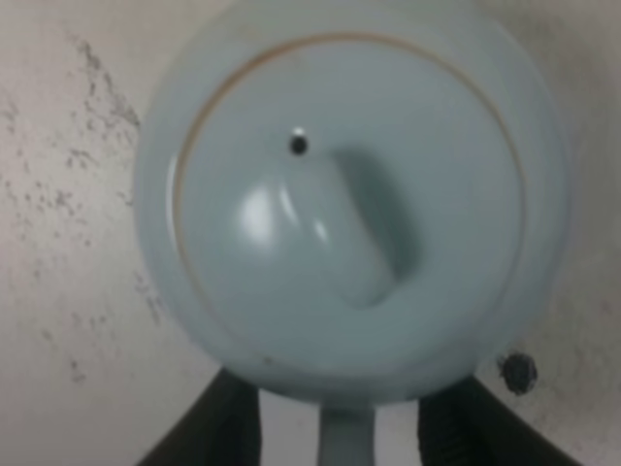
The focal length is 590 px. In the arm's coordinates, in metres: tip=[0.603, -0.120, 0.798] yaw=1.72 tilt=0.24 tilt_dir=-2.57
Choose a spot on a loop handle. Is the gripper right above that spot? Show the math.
Loop handle: pixel (347, 442)
Where the gripper would land: (325, 381)
Offset right in the image ~ 0.005 m
Offset up in the image ~ -0.002 m
Image right, in the arm's axes = (cos(yaw), sin(yaw)) = (cos(1.72), sin(1.72)) = (-0.149, 0.989)
Image up, in the arm's axes = (-sin(yaw), cos(yaw)) = (-0.989, -0.149)
Move = offset right * image right + offset up * image up = 0.005 * (-0.149, 0.989) + (-0.002) * (-0.989, -0.149) = (0.001, 0.005) m
Goal = tip + move = (0.603, -0.120) + (0.001, 0.005) = (0.604, -0.115) m
Length of the move = sqrt(0.001**2 + 0.005**2) = 0.005 m
Lined up (within 0.02 m)? 0.005 < 0.02, so yes
